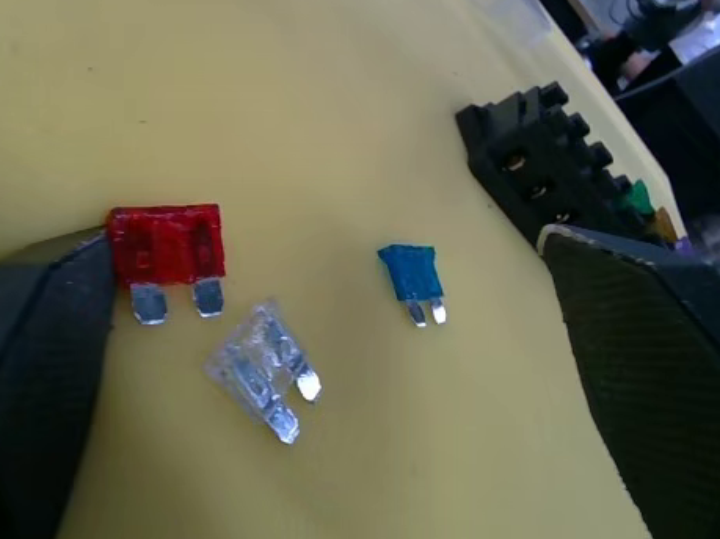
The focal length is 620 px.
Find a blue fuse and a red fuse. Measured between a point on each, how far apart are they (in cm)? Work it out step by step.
Blue fuse: at (408, 262), depth ≈ 15.8 cm
Red fuse: at (160, 245), depth ≈ 10.1 cm
Difference in the image plane ≈ 5.3 cm
Depth difference = 15.8 − 10.1 = 5.7 cm
Straight-line distance = √(difference in the image plane² + depth difference²) = √(5.3² + 5.7²) = 7.8 cm
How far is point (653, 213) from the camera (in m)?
0.263
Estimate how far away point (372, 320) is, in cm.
13.9
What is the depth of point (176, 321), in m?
0.103
